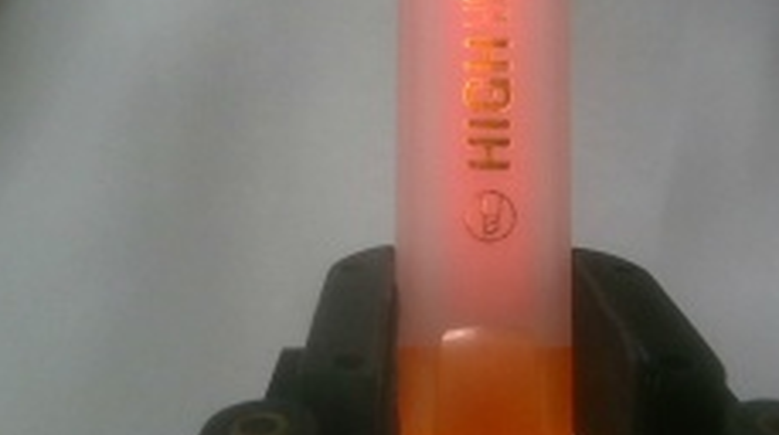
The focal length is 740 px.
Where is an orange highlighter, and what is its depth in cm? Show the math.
Position in the image: (484, 239)
Edge pixels: (399, 254), (569, 254)
Apparent size = 569 − 399 = 170 px
Physical size ≈ 2.0 cm
Depth = focal length × physical size ÷ apparent size = 740 × 2.0 ÷ 170 = 8.7 cm
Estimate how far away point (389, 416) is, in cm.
7.5
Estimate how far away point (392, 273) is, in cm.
9.3
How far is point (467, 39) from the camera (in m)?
0.086
